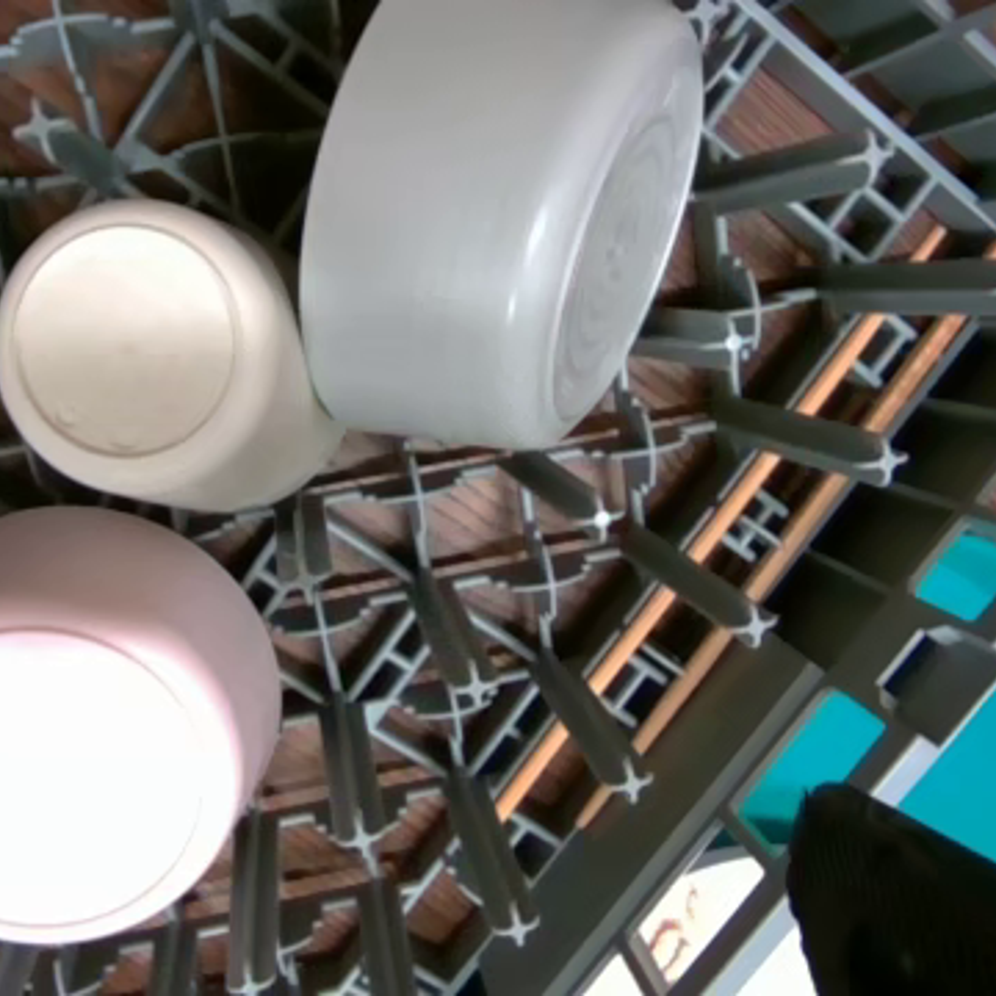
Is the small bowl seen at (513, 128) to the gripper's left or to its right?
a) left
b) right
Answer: b)
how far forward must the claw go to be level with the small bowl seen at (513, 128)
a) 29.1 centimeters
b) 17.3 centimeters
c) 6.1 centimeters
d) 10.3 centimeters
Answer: d)
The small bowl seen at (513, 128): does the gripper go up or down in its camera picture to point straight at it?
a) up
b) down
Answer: a)
